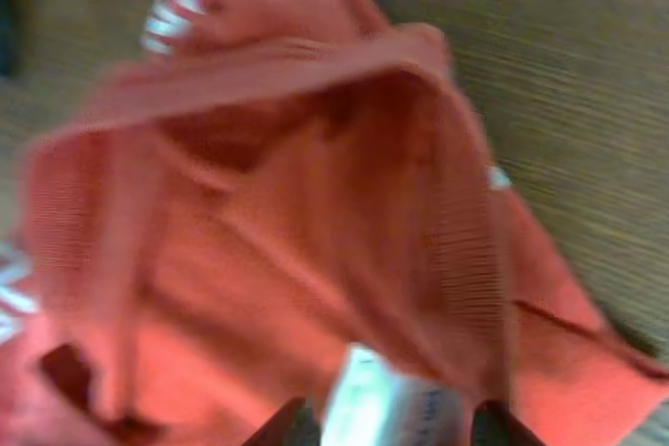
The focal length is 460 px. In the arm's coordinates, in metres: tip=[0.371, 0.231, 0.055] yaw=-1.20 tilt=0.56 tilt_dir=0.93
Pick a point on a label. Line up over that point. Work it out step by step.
Label: pixel (367, 411)
Going straight down, the gripper lands at: (421, 393)
Offset right in the image ≈ -0.016 m
Offset up in the image ≈ -0.007 m
Image right, in the arm's axes = (cos(yaw), sin(yaw)) = (cos(-1.20), sin(-1.20)) = (0.362, -0.932)
Image up, in the arm's axes = (-sin(yaw), cos(yaw)) = (0.932, 0.362)
Move = offset right · image right + offset up · image up = -0.016 · (0.362, -0.932) + (-0.007) · (0.932, 0.362) = (-0.012, 0.012) m
Goal = tip + move = (0.371, 0.231) + (-0.012, 0.012) = (0.359, 0.243) m
Length of the move = √((-0.012)² + 0.012²) = 0.017 m
Lined up to begin with (within 0.02 m)? 0.017 < 0.02, so yes
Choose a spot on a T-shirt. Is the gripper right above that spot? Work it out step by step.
T-shirt: pixel (256, 255)
Going straight down, the gripper lands at: (421, 393)
Offset right in the image ≈ -0.046 m
Offset up in the image ≈ 0.035 m
Image right, in the arm's axes = (cos(yaw), sin(yaw)) = (cos(-1.20), sin(-1.20)) = (0.362, -0.932)
Image up, in the arm's axes = (-sin(yaw), cos(yaw)) = (0.932, 0.362)
Move = offset right · image right + offset up · image up = -0.046 · (0.362, -0.932) + 0.035 · (0.932, 0.362) = (0.016, 0.056) m
Goal = tip + move = (0.371, 0.231) + (0.016, 0.056) = (0.387, 0.287) m
Length of the move = √(0.016² + 0.056²) = 0.058 m
Lined up (within 0.02 m)? 0.058 ≥ 0.02, so no
